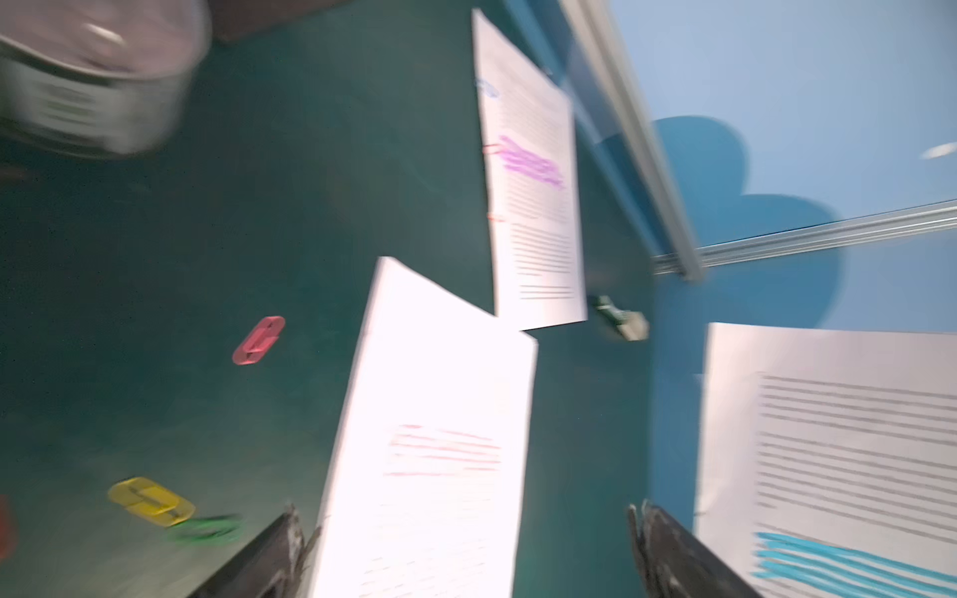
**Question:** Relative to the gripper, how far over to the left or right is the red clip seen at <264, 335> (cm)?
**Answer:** Probably 11.2 centimetres to the left.

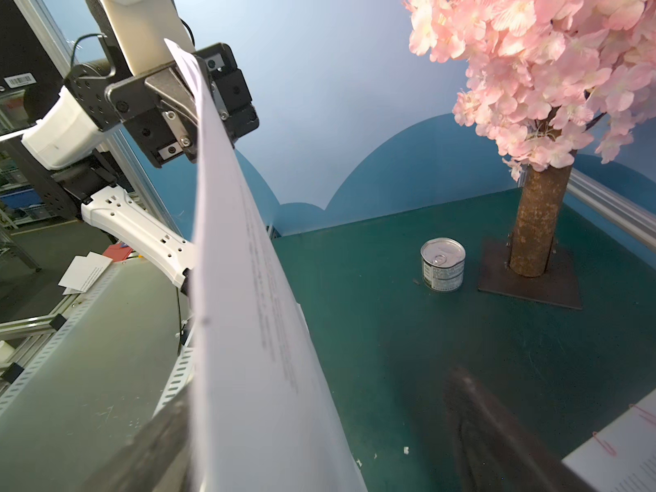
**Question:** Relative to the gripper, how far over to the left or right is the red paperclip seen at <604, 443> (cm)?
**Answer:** Probably 31.9 centimetres to the right.

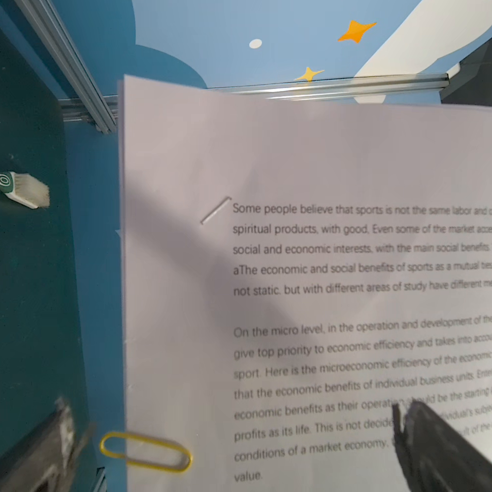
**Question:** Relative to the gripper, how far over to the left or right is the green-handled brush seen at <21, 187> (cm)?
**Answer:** Probably 28.3 centimetres to the left.

